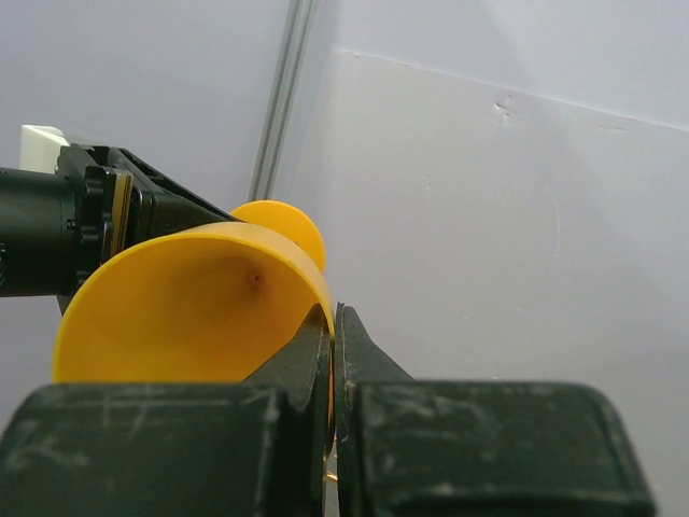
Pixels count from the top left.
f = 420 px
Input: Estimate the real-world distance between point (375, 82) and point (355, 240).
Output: Roughly 24.0 cm in a straight line.
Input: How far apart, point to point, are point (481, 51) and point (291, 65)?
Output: My estimate is 31.0 cm.
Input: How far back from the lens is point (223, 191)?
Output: Roughly 72.3 cm.
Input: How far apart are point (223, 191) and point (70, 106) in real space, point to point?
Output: Just about 26.1 cm.
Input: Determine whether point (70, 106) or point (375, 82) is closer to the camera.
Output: Point (70, 106) is in front.
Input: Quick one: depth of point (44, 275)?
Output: It's roughly 17.4 cm from the lens.
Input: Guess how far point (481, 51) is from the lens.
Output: Close to 53.6 cm.
